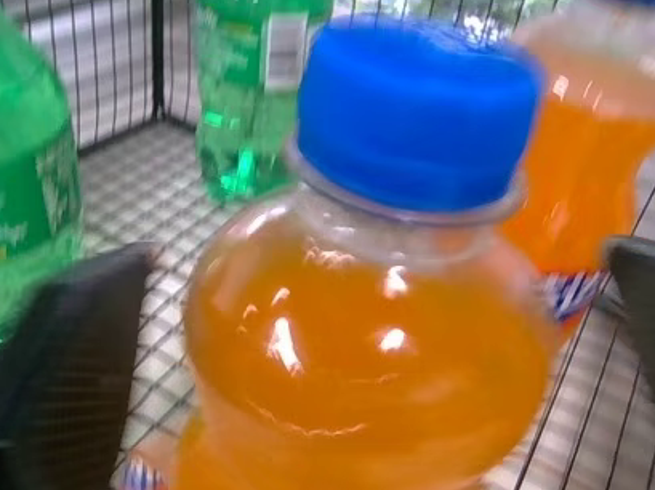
Prompt: How far away from the viewer does the bottle near (x=354, y=394) sit?
Response: About 8.1 cm.

Prompt: Out of the spot at pixel (x=210, y=365) and the spot at pixel (x=50, y=85), which is closer in?
Response: The spot at pixel (x=210, y=365).

Prompt: What's the depth of the spot at pixel (x=319, y=463) in this frame?
Response: About 8.5 cm.

Prompt: Is the spot at pixel (x=583, y=450) set back farther from the camera than the spot at pixel (x=337, y=289)? (Y/N)
Response: Y.

